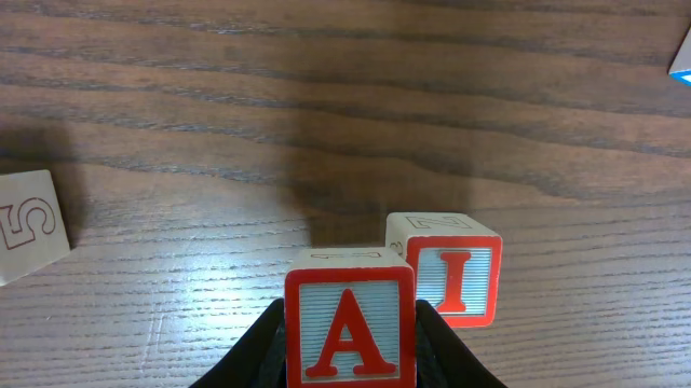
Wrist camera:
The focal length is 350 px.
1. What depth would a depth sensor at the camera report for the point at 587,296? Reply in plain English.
The depth is 145 mm.
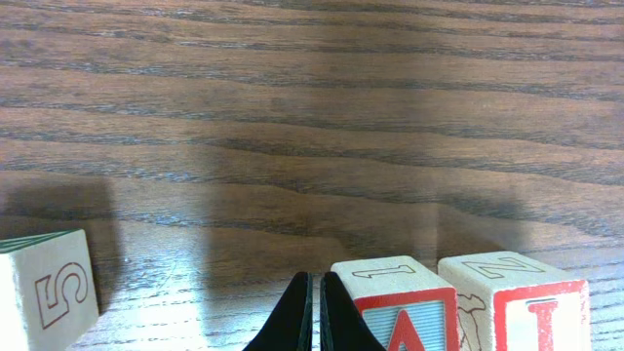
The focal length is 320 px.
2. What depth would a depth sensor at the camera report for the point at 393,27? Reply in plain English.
The depth is 109 mm.
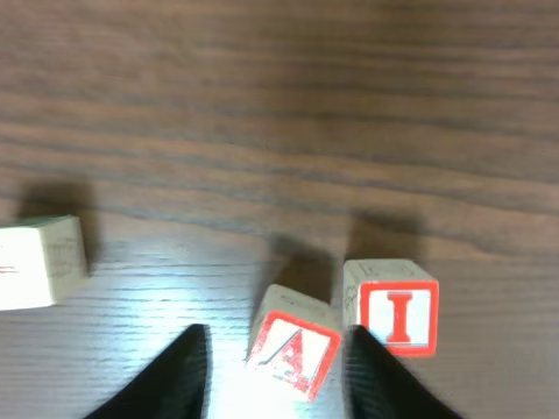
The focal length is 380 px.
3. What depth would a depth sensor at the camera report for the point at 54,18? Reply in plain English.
The depth is 150 mm.
